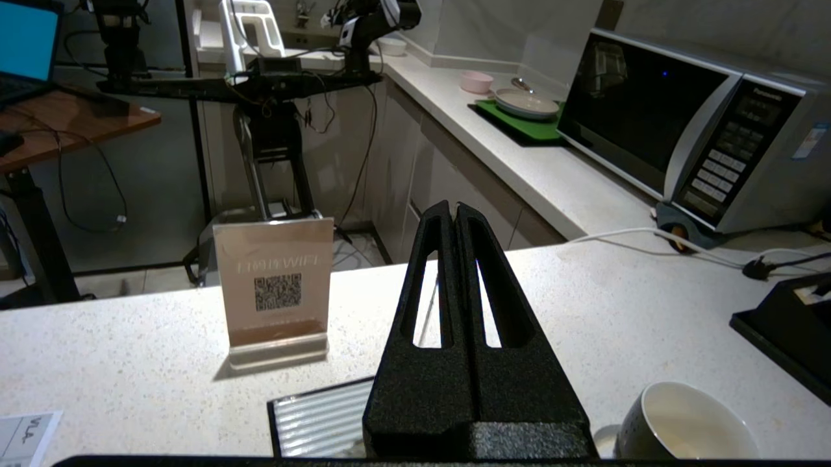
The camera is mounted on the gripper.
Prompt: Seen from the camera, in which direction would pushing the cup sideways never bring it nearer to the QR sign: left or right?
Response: right

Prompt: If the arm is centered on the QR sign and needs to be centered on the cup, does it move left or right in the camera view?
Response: right

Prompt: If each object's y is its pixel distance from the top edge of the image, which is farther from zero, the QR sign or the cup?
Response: the cup

